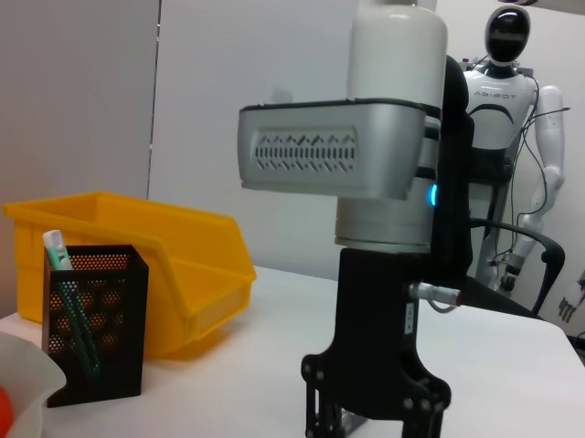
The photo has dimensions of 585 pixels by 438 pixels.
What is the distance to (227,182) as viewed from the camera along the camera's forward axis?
0.875 metres

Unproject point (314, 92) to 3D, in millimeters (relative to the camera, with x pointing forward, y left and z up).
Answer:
(830, -42, 192)

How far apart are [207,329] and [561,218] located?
7.977ft

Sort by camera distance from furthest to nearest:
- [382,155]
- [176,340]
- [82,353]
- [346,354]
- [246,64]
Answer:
[246,64] > [176,340] > [82,353] > [346,354] > [382,155]

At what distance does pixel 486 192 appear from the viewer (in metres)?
2.431

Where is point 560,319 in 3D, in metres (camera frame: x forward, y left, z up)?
(2.593, -1.263, -0.456)

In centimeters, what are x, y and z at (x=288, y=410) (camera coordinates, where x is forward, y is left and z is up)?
(46.3, -0.1, -15.7)

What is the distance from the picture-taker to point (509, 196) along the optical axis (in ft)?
7.978

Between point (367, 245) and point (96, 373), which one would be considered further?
point (96, 373)

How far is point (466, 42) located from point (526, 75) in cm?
29.9

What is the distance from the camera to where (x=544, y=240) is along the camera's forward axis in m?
1.710

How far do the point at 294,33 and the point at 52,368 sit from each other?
603mm

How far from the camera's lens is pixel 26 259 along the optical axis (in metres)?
0.551

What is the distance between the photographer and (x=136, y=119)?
82.8 centimetres

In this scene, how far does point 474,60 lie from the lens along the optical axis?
2.519 meters

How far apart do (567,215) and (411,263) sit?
255.2 centimetres

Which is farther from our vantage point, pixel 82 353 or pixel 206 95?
pixel 206 95

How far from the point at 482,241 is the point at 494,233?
2.70 inches

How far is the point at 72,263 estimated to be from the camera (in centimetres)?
47.8

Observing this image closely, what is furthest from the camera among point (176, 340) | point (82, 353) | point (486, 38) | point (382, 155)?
point (486, 38)

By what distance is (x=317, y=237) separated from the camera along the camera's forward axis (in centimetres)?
87.4

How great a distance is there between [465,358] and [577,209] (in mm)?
2241

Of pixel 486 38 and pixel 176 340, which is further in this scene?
pixel 486 38
